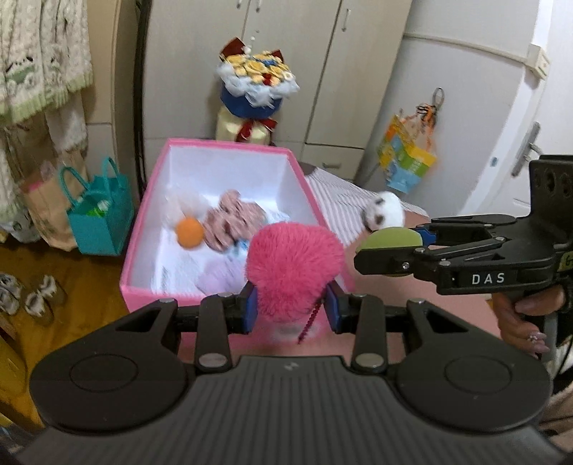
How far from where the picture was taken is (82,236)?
759 mm

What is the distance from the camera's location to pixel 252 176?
45.3 cm

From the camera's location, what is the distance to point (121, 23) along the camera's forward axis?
69.1 centimetres

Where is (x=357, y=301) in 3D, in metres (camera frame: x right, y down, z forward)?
(0.030, 0.036, 0.112)

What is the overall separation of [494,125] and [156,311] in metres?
0.927

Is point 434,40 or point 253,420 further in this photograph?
point 434,40

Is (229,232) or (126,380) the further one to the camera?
(229,232)

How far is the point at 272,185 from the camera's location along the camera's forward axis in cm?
47.3

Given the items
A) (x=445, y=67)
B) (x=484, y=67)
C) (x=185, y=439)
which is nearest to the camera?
(x=185, y=439)

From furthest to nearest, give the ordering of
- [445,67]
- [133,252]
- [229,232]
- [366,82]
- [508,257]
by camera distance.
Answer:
[366,82] > [445,67] > [229,232] > [133,252] > [508,257]

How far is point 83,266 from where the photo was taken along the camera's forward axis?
3.151 feet

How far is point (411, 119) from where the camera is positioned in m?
0.919

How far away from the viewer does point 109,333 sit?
0.062 metres

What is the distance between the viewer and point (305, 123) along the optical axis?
3.690ft

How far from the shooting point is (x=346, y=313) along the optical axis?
107 millimetres

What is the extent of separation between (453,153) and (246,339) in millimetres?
894

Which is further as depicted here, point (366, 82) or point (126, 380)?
point (366, 82)

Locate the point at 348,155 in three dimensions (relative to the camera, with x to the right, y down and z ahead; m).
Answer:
(0.300, -0.333, 1.308)

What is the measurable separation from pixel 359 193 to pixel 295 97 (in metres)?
0.603

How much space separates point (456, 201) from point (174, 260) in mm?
864

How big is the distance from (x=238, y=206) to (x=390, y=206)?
268 millimetres

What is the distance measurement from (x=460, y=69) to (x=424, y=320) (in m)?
1.037

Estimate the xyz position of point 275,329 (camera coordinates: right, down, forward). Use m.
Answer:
(-0.013, 0.107, 0.246)
